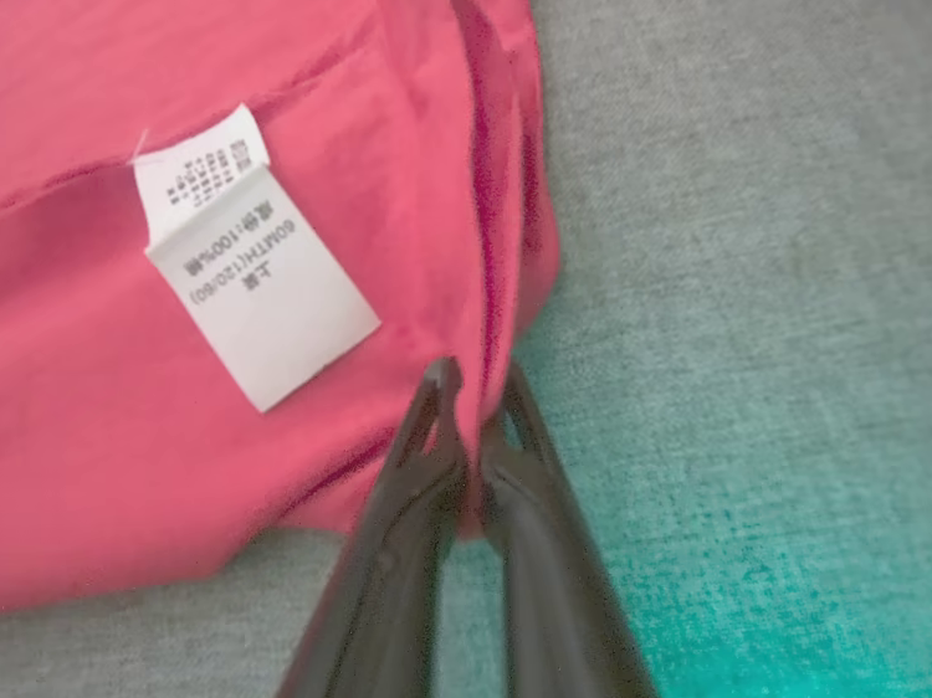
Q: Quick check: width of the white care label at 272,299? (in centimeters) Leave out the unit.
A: 2.5
